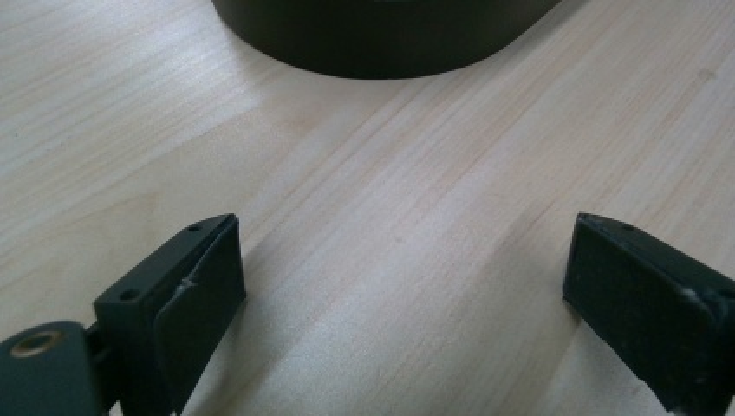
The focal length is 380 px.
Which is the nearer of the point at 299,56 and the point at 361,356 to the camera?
the point at 361,356

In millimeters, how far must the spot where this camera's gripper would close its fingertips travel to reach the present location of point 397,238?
5

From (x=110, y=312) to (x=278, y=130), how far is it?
0.296 ft

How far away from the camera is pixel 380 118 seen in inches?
5.43

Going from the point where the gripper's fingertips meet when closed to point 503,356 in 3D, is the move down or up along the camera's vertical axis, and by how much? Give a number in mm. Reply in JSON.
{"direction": "down", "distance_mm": 33}

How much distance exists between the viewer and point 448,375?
0.101 meters

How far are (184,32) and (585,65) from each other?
16.4cm

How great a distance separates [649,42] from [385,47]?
0.363 feet

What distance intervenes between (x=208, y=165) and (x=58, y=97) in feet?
0.229

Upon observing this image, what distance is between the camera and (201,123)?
0.449ft

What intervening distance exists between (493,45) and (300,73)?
76 millimetres

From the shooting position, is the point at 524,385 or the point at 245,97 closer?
the point at 524,385

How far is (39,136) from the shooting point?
13.5 centimetres

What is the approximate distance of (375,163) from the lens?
0.426 ft

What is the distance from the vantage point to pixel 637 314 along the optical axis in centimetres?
7.1

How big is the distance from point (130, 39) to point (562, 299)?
18.9cm

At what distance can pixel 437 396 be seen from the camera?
0.099 m

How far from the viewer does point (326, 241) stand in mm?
118

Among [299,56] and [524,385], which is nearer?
[524,385]

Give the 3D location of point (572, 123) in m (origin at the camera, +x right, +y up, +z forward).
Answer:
(0.075, 0.031, 0.136)

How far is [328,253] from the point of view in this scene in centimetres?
11.6

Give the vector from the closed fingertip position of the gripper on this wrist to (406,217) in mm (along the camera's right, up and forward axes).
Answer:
(3, 4, 8)

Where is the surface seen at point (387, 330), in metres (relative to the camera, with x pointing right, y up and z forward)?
(0.006, -0.034, 0.106)

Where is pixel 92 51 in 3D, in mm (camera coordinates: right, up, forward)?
(-112, 64, 153)

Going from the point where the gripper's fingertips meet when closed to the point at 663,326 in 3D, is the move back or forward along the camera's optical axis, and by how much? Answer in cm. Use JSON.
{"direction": "back", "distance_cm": 4.8}
